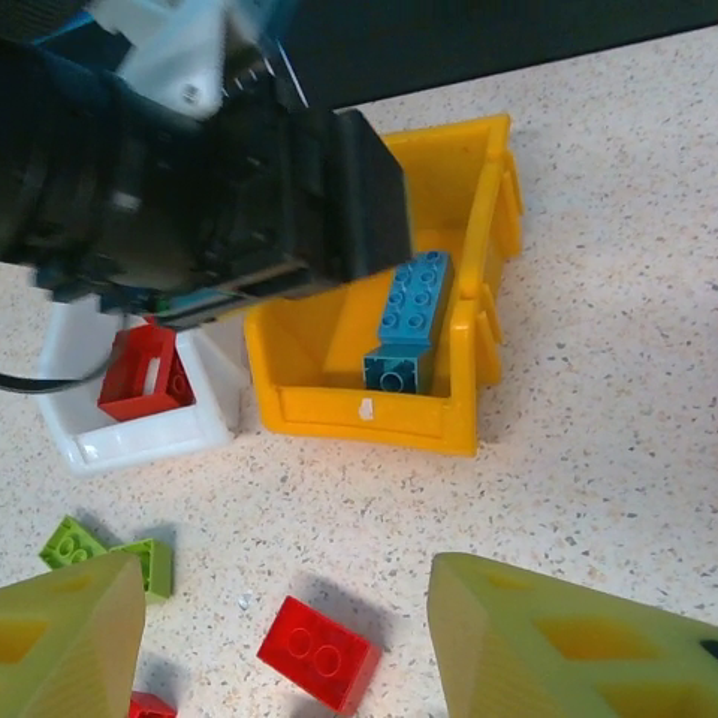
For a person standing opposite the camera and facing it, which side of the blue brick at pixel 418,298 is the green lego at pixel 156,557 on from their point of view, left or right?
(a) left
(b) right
(b)
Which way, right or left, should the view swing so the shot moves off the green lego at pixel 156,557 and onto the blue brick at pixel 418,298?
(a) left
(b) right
(b)
